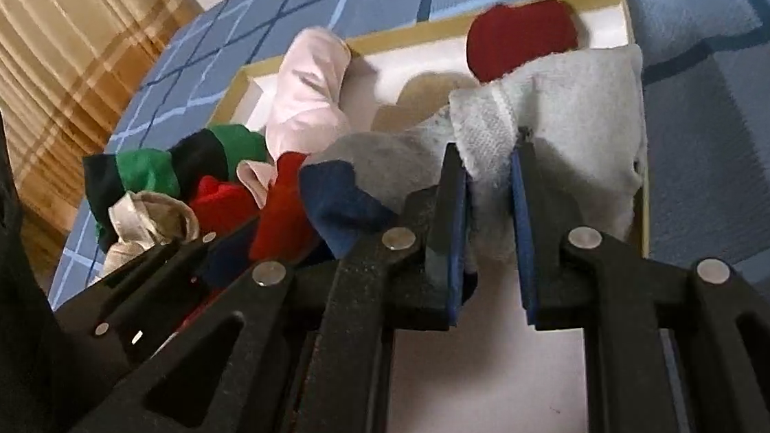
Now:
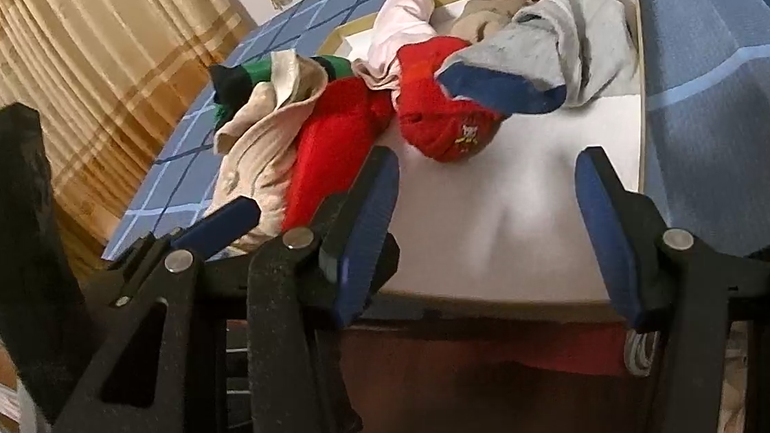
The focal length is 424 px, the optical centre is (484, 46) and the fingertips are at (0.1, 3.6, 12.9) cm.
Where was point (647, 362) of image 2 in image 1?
out of view
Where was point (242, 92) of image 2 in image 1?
[114, 197]
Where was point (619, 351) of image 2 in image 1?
out of view
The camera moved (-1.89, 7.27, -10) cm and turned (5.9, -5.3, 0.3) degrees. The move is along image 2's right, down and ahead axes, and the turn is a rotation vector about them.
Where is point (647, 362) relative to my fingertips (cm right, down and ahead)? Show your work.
Same point in image 1: out of view, so can't triangulate
Depth by eye ≈ 19.2 cm
Right of the camera ≈ 10.1 cm
Down from the camera ≈ 19.4 cm
Offset = (right, down, depth) - fingertips = (10.1, 19.4, 19.2) - (0.1, 3.6, 12.9) = (10.0, 15.8, 6.3) cm
Is that point where the fingertips would close? no
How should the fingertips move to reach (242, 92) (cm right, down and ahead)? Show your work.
Same point in image 1: (114, 197)
Lens distortion: too large to triangulate
Depth by eye ≈ 26.1 cm
Right of the camera ≈ -16.9 cm
Down from the camera ≈ 3.2 cm
Offset = (right, down, depth) - fingertips = (-16.9, 3.2, 26.1) - (0.1, 3.6, 12.9) = (-17.0, -0.4, 13.2) cm
Is that point where the fingertips would close? no
